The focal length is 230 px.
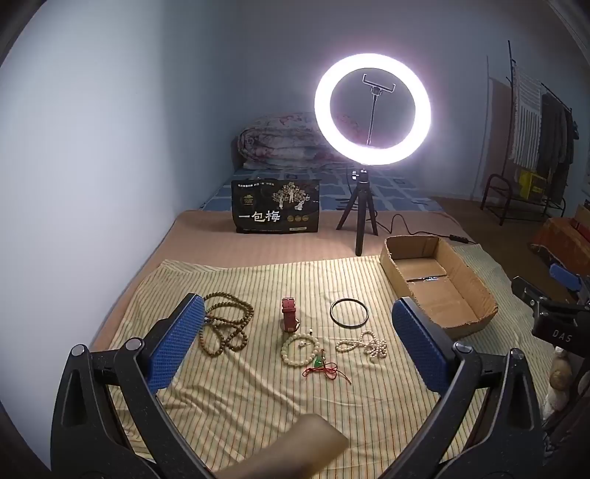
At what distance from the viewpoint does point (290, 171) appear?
47.58 inches

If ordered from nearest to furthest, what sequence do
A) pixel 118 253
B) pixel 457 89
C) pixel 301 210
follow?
pixel 118 253
pixel 301 210
pixel 457 89

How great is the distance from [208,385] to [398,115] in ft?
1.981

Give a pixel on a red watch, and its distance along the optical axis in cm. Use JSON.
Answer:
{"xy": [290, 314], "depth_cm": 32.5}

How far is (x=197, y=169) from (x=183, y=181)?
0.119 m

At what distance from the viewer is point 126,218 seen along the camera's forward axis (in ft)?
1.395

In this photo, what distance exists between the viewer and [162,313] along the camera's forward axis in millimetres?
356

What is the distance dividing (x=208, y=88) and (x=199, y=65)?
139 millimetres

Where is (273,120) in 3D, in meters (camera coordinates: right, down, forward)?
(-0.119, -0.611, 1.134)

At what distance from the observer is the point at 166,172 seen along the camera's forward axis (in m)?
0.593

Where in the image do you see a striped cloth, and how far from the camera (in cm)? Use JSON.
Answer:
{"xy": [239, 387], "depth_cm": 25.8}

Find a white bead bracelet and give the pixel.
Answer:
(300, 348)

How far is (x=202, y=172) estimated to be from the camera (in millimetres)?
850

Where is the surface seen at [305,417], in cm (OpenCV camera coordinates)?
(1.2, 23.8, 22.1)

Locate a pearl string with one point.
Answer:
(365, 345)

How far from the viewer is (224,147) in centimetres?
106.7

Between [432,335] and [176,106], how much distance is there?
32.16 inches

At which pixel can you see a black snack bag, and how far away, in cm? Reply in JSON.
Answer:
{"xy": [274, 206], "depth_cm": 59.6}

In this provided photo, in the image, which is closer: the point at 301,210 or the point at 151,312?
the point at 151,312

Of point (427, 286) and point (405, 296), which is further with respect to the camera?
point (427, 286)

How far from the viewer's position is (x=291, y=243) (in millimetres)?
581

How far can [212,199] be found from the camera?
903 millimetres

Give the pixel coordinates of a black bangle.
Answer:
[348,312]
